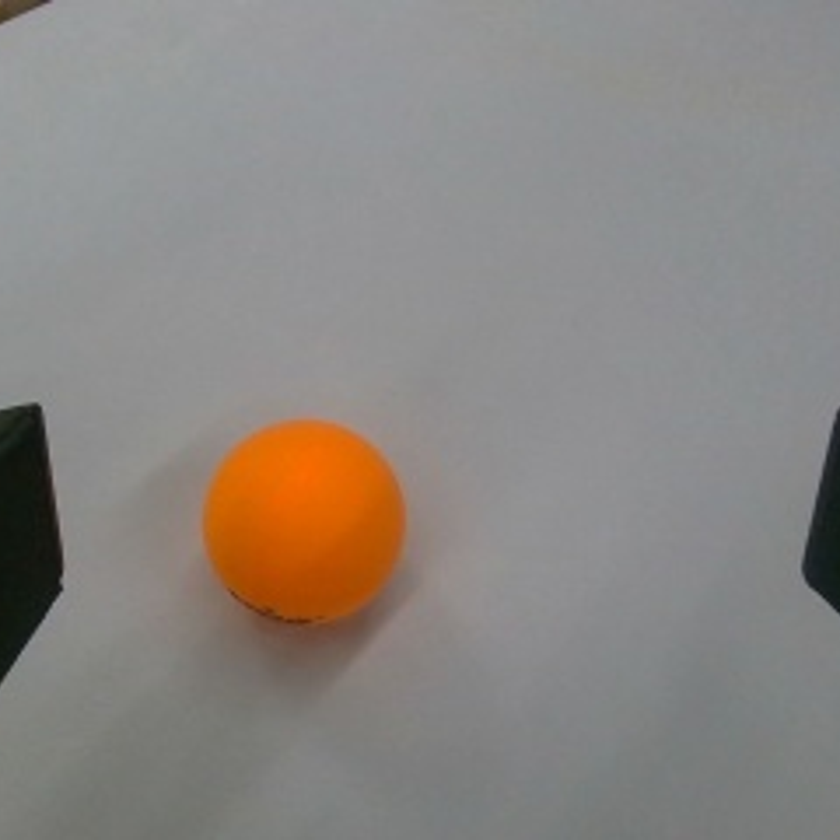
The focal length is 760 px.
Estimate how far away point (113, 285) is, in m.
0.202
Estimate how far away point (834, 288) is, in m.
0.233
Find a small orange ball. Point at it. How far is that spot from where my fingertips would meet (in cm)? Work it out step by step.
Where the fingertips would meet: pixel (418, 434), depth ≈ 11.2 cm
Small orange ball: pixel (306, 519), depth ≈ 13.6 cm
Ahead = object depth - fingertip depth = 13.6 - 11.2 = 2.4 cm
Right of the fingertips ≈ -1.8 cm
Down from the fingertips ≈ 1.6 cm
Total distance = √(ahead² + right² + down²) = √(2.4² + (-1.8)² + 1.6²) = 3.4 cm
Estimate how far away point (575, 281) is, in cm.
22.2
